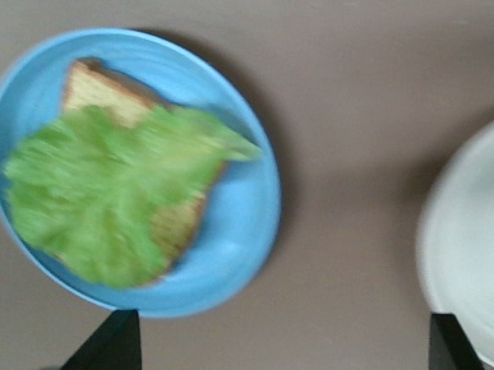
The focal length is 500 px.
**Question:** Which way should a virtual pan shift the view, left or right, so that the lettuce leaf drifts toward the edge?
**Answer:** right

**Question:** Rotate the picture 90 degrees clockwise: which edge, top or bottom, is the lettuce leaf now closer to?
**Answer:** top

